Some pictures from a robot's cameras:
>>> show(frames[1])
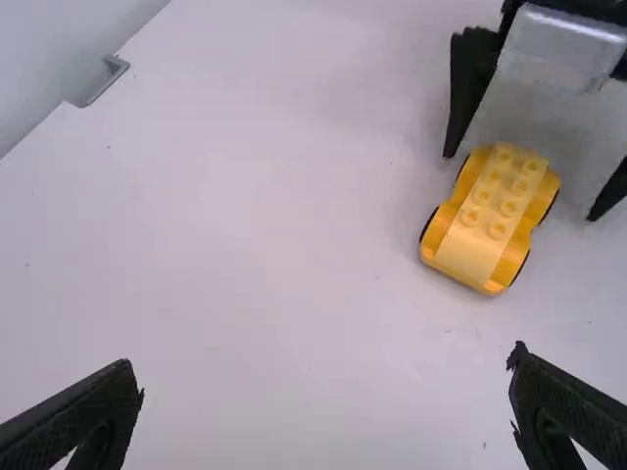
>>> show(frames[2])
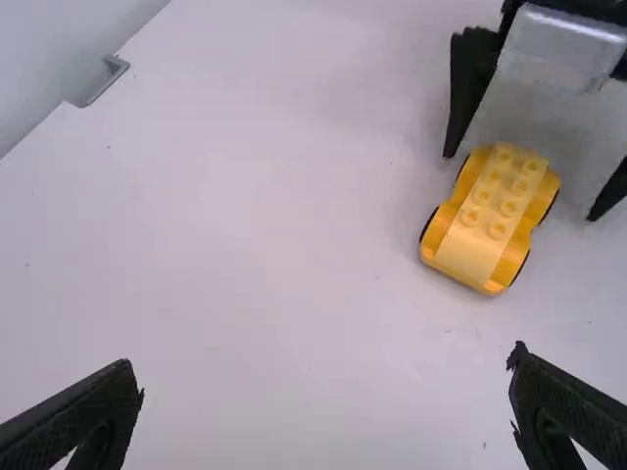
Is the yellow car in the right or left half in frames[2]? Right
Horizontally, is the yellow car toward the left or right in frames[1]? Right
